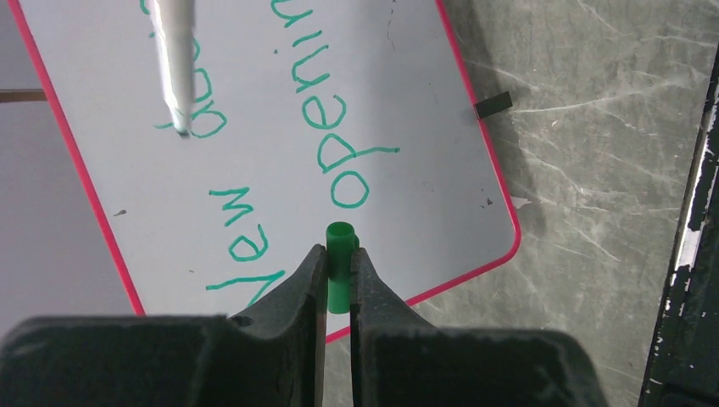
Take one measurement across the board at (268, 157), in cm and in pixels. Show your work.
True span ~ 31.7 cm
Opposite edges: (72, 157), (494, 157)
Apparent span = 494 - 72 = 422 px
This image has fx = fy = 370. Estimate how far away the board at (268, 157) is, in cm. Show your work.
Depth = focal length * true span / apparent span = 370 * 31.7 / 422 = 27.8 cm
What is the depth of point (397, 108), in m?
0.293
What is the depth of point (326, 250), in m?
0.130
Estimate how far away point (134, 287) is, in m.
0.252
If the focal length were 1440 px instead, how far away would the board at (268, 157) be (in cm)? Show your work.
Depth = focal length * true span / apparent span = 1440 * 31.7 / 422 = 108.2 cm
